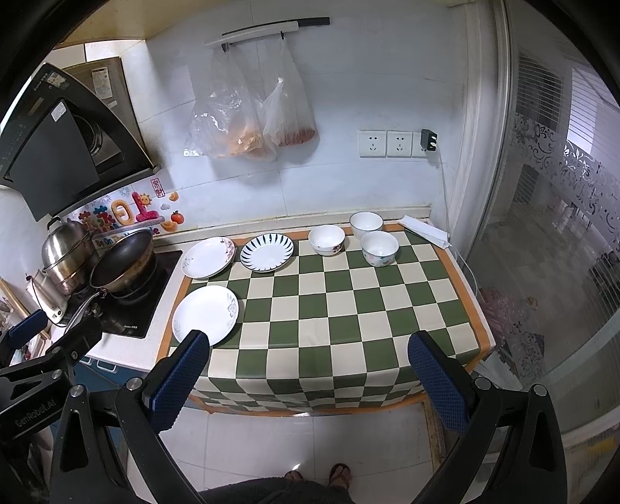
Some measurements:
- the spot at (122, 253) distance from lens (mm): 775
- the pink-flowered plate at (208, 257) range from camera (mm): 845
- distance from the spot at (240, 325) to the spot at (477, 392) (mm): 625
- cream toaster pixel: Not found.
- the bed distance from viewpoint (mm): Not in frame.
